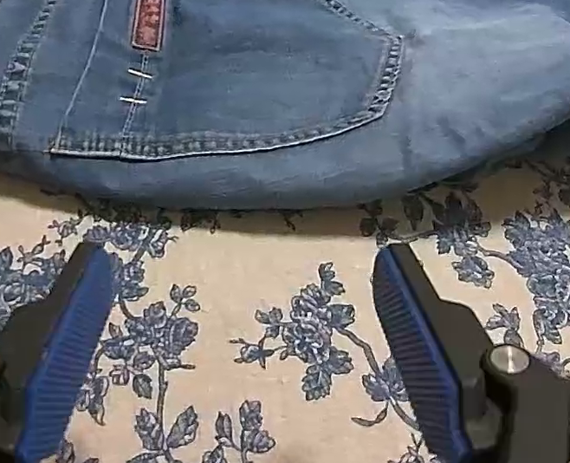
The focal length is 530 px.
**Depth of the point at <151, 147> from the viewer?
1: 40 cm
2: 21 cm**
2

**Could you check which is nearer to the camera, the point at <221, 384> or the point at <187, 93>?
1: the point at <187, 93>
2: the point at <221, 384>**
2

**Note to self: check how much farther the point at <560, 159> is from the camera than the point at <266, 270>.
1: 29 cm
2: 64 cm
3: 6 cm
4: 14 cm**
3

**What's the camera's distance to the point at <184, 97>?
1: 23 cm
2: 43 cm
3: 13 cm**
1

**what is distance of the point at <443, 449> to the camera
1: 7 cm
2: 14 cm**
1

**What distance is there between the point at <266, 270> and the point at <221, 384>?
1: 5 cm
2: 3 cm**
1

